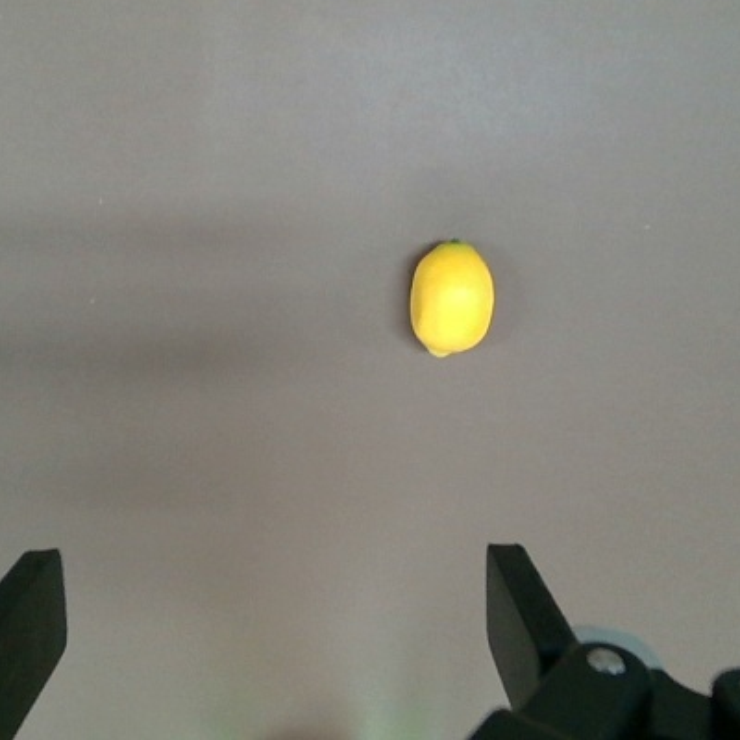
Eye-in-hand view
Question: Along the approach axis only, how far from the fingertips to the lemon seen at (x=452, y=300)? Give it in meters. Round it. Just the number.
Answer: 0.37

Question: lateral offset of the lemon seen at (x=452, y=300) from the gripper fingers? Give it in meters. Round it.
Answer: 0.11 right

